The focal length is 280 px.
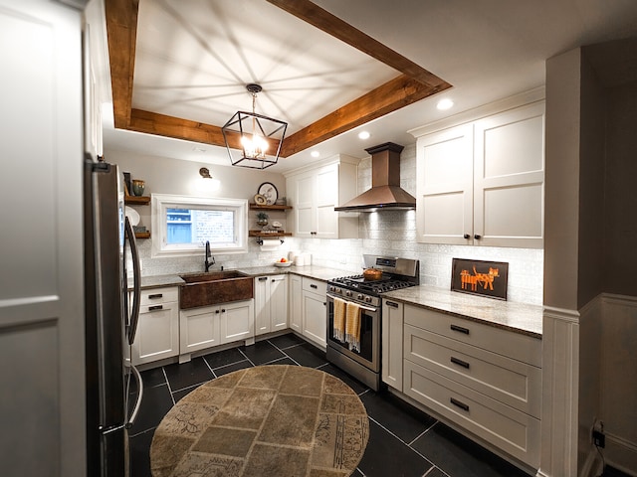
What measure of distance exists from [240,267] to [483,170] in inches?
129

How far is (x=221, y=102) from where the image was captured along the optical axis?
95.7 inches

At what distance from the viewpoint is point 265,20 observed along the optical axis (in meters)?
1.49

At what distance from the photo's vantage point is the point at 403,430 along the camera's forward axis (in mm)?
2098

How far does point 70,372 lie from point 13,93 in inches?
35.4

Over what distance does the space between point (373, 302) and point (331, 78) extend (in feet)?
6.23

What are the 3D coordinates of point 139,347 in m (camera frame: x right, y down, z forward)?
(-1.85, 1.13, 2.89)

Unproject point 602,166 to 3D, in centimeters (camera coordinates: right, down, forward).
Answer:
(187, -47, 183)

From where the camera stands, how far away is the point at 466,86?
1829mm

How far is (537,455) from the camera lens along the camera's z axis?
5.40ft

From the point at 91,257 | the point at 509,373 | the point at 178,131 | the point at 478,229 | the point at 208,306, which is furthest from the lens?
the point at 208,306

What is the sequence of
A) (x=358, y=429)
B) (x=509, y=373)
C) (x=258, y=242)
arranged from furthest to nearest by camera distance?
1. (x=258, y=242)
2. (x=509, y=373)
3. (x=358, y=429)

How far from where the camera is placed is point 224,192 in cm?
400

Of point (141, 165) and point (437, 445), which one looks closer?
point (437, 445)

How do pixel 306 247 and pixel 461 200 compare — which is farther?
pixel 306 247

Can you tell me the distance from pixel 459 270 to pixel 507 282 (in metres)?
0.40

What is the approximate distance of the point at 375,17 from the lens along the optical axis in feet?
4.12

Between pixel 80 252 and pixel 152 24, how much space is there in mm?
1350

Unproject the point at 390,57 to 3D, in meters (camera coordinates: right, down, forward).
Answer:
(0.40, -1.01, 1.54)

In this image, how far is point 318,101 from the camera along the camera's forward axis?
95.9 inches

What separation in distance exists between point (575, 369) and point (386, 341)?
4.25 ft

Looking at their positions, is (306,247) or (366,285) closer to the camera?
(366,285)

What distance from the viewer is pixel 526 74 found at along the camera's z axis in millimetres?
1672
